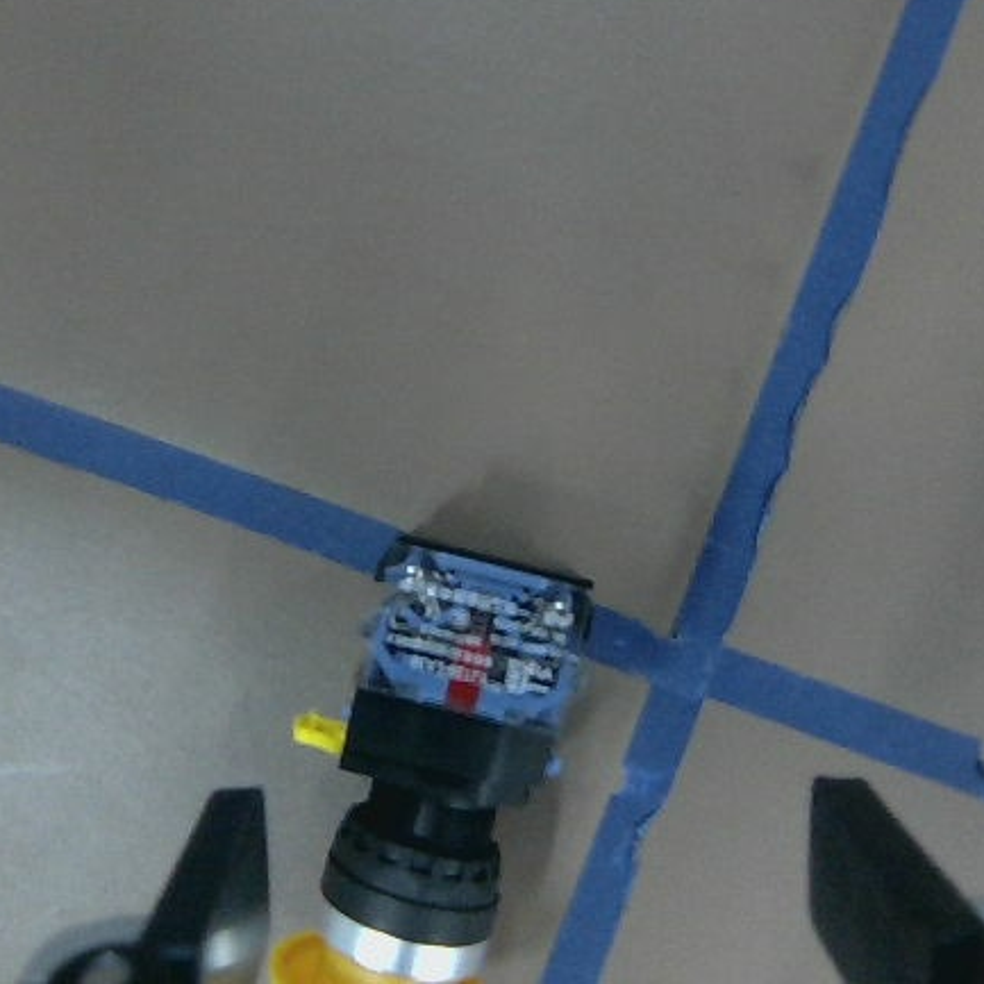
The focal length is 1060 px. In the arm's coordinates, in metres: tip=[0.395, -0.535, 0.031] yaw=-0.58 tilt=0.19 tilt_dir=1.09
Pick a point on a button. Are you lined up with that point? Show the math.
Button: at (469, 666)
Spot straight below the gripper: (531, 811)
Offset right in the picture ≈ -0.009 m
Offset up in the picture ≈ 0.023 m
Picture right, in the arm's axes = (cos(yaw), sin(yaw)) = (cos(-0.58), sin(-0.58)) = (0.836, -0.548)
Picture up, in the arm's axes = (-sin(yaw), cos(yaw)) = (0.548, 0.836)
Move = offset right × picture right + offset up × picture up = -0.009 × (0.836, -0.548) + 0.023 × (0.548, 0.836) = (0.005, 0.024) m
New position = tip + move = (0.395, -0.535) + (0.005, 0.024) = (0.400, -0.511) m
Length of the move = √(0.005² + 0.024²) = 0.025 m
Lined up (within 0.02 m)? 0.025 ≥ 0.02, so no
